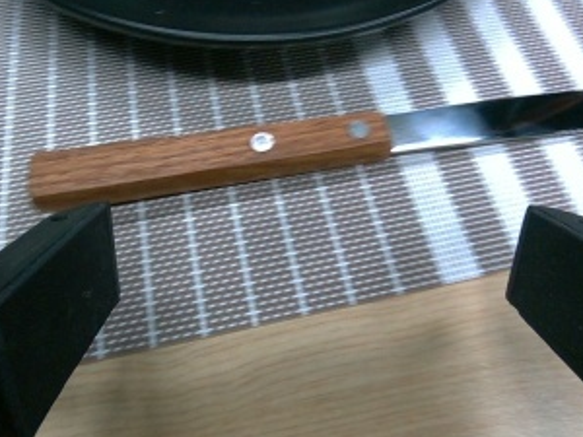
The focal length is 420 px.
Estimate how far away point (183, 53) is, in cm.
14.3
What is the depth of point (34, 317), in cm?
6.2
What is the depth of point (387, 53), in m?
0.144
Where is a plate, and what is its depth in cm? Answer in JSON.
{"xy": [220, 8], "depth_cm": 12.9}
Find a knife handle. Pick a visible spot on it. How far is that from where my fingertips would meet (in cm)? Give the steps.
Where the fingertips would meet: pixel (309, 234), depth ≈ 11.4 cm
Knife handle: pixel (129, 171), depth ≈ 10.9 cm
Ahead = object depth − fingertip depth = 10.9 − 11.4 = -0.5 cm
Right of the fingertips ≈ -4.7 cm
Down from the fingertips ≈ -1.6 cm
Distance = √(ahead² + right² + down²) = √((-0.5)² + (-4.7)² + (-1.6)²) = 5.0 cm
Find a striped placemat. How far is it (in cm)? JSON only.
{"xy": [18, 82], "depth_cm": 13.7}
